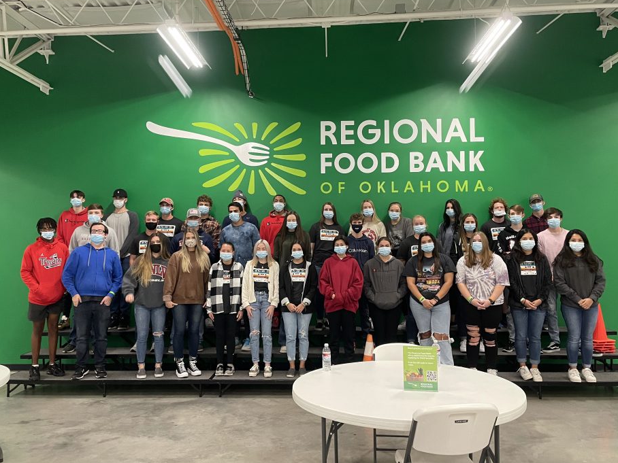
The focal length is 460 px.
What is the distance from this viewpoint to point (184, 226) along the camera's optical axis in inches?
242

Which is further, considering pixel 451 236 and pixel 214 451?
pixel 451 236

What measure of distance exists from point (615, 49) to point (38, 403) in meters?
8.73

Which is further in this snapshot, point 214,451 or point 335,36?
point 335,36

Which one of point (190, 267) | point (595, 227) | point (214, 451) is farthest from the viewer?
point (595, 227)

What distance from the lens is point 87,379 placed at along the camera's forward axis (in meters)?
5.43

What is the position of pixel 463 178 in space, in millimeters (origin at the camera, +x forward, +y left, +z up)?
(6560, -2205, 759)

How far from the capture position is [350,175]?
6680 millimetres

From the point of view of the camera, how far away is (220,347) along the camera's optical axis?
5450 millimetres

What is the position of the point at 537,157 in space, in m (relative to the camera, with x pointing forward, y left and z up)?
(6.52, -3.25, 1.06)

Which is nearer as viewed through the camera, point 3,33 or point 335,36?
point 3,33

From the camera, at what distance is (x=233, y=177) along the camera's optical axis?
266 inches

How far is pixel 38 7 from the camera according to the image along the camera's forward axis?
6.51 metres

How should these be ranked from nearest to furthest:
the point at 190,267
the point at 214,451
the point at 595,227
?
1. the point at 214,451
2. the point at 190,267
3. the point at 595,227

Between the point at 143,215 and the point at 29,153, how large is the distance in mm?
1973

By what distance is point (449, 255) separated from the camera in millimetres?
6050

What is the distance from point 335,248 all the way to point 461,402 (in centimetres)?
304

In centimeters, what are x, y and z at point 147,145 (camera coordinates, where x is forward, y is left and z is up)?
(682, 238, 128)

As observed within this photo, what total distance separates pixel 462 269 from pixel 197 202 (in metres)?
3.69

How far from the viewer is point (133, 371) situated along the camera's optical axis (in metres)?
5.72

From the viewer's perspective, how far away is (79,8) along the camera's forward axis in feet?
21.6

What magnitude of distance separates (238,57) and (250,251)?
2665 mm

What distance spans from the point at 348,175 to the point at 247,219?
5.30 ft
